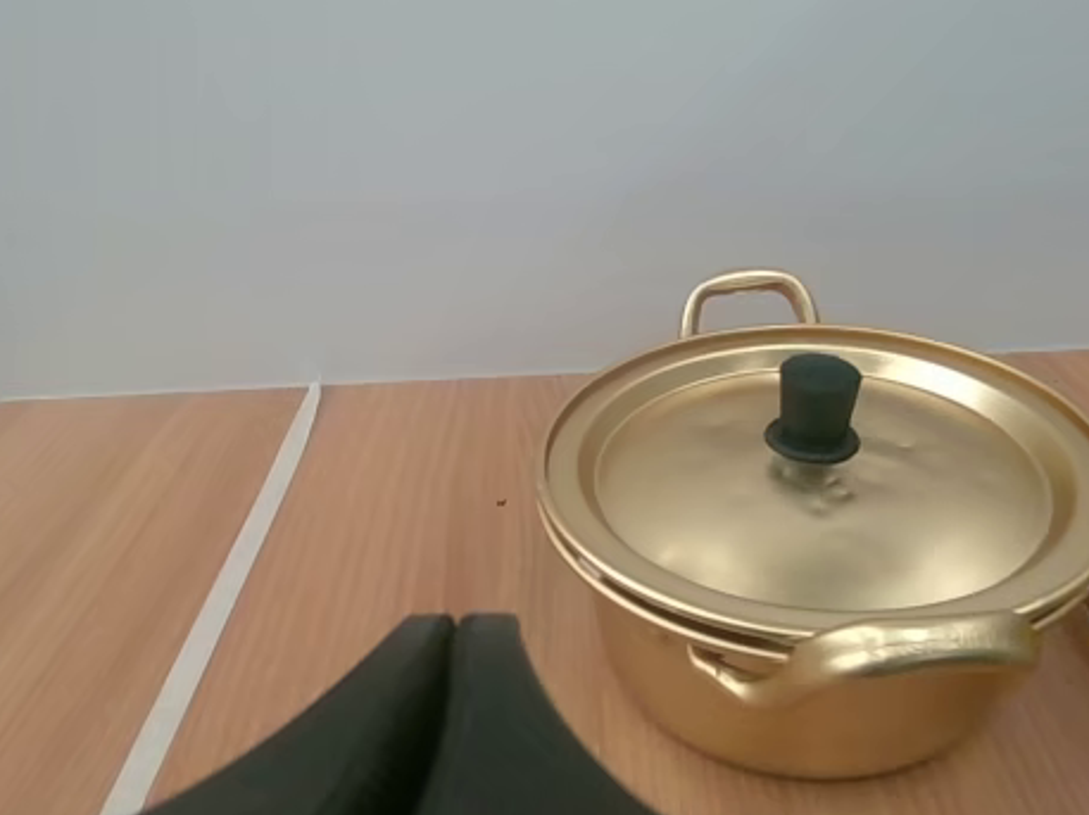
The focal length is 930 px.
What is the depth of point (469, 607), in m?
0.341
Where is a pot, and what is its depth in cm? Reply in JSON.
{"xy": [826, 528], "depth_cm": 25.3}
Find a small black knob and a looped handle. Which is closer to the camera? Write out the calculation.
Small black knob: at (821, 383), depth ≈ 26.6 cm
Looped handle: at (747, 279), depth ≈ 36.2 cm
Depths: 26.6 < 36.2
Closer to the camera: small black knob
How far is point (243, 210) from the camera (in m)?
0.446
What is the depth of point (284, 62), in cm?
40.9
